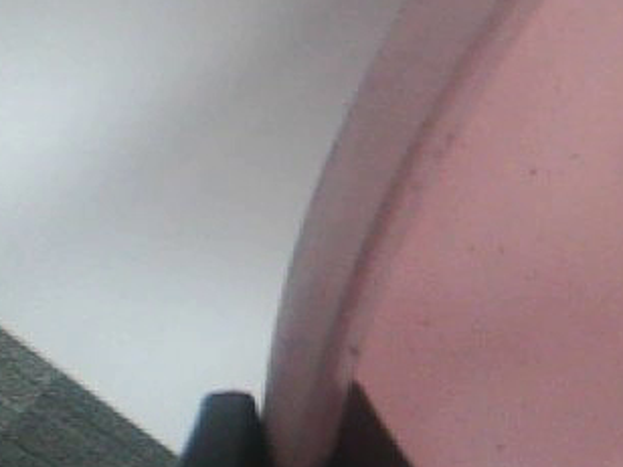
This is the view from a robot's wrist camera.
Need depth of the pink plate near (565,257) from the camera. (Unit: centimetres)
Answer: approx. 13.7 centimeters
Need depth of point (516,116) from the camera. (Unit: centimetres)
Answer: approx. 12.1 centimeters
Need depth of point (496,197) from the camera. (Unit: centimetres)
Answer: approx. 12.5 centimeters
